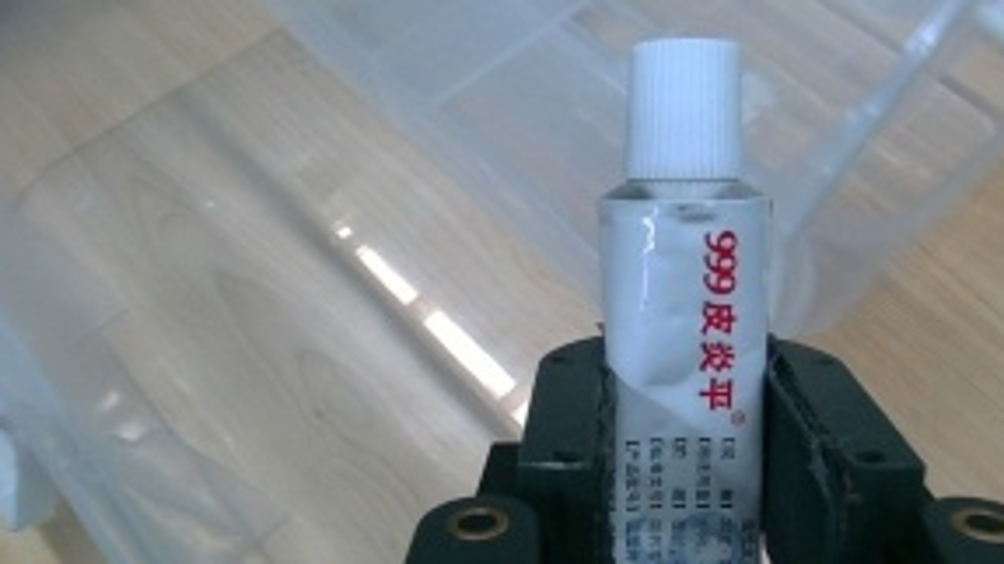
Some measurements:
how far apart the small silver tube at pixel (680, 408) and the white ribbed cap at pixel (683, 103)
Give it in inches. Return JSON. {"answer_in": 1.5}
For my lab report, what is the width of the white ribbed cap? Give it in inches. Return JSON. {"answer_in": 0.5}
